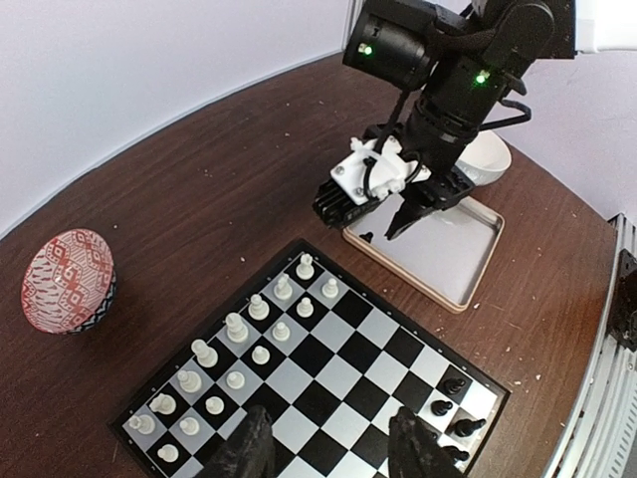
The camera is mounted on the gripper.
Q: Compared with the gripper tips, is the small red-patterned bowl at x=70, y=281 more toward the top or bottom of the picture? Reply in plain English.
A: The small red-patterned bowl at x=70, y=281 is nearer the top of the picture than the gripper tips.
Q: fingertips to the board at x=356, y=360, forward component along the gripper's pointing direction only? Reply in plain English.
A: The board: 16.6 centimetres.
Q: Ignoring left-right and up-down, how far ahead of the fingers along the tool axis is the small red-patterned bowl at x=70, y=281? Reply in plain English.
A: The small red-patterned bowl: 19.6 centimetres.
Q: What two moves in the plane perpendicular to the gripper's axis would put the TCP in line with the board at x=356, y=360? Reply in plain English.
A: The alignment correction needed for the board at x=356, y=360 in gripper coordinates is 2.4 centimetres to the right and 13.1 centimetres down.
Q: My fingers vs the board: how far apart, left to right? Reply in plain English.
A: Roughly 2.4 centimetres to the right for the board.
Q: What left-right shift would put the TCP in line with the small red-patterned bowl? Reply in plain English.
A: Roughly 29.7 centimetres to the left for the small red-patterned bowl.
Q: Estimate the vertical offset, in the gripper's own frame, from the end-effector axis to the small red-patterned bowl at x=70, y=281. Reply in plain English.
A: For the arm to point straight at the small red-patterned bowl at x=70, y=281, its up/down shift in the gripper frame is 7.3 centimetres down.
